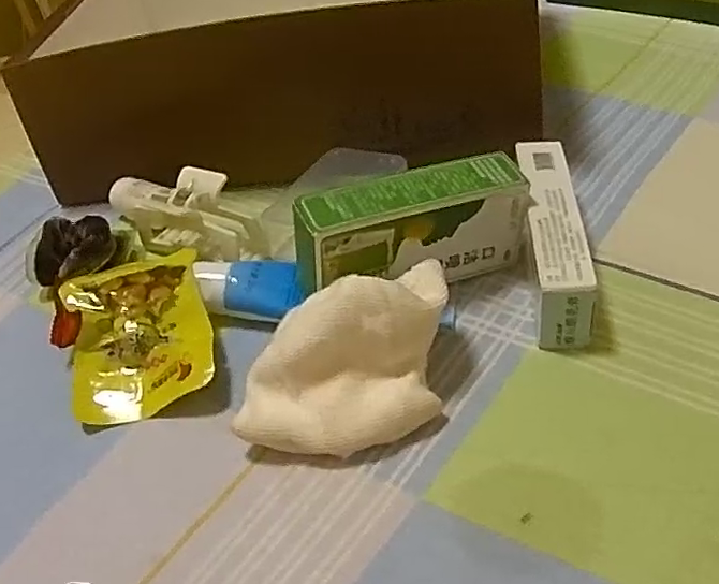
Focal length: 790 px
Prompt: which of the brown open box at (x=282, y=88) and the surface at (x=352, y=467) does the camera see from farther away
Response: brown open box at (x=282, y=88)

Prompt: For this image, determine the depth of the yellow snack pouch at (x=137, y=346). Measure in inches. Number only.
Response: 15.7

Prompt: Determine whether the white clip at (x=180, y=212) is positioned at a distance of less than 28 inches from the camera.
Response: Yep.

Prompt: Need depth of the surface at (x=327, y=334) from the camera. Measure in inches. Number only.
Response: 13.4

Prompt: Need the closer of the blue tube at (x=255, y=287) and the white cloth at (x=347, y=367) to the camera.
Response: white cloth

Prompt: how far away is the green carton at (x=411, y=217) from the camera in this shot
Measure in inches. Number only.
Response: 15.0

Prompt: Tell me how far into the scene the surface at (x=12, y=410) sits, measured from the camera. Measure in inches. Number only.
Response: 16.0

